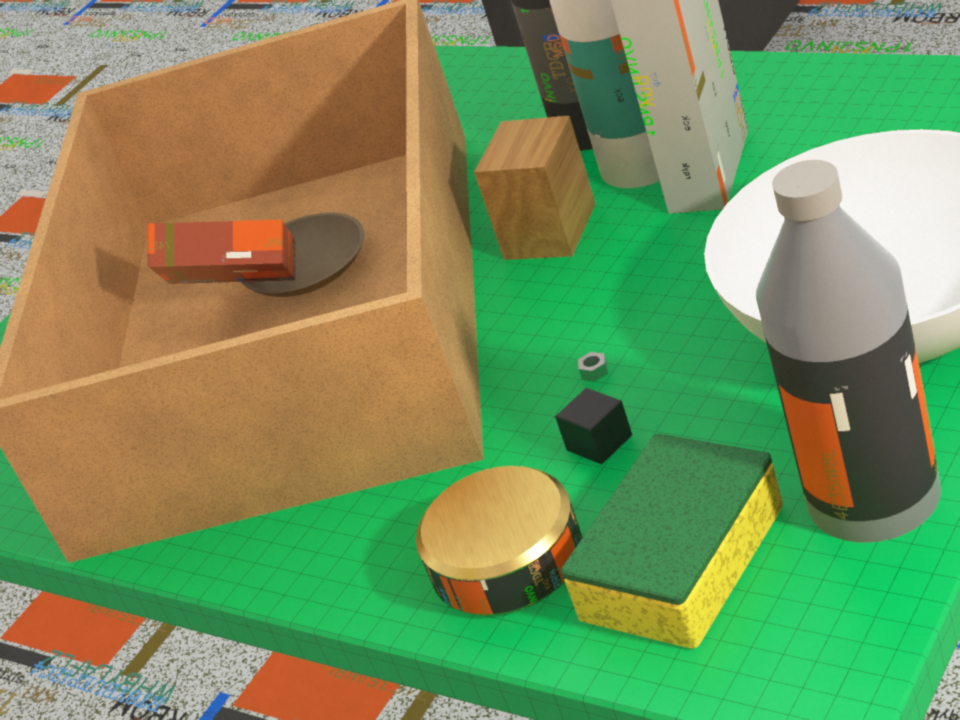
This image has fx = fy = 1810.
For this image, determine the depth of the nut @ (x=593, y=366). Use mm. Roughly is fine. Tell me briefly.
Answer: Looks like 1077 mm.
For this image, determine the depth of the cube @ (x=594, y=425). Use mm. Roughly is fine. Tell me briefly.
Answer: Looks like 1004 mm.
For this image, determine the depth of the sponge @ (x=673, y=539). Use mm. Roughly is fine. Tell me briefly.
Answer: Looks like 899 mm.
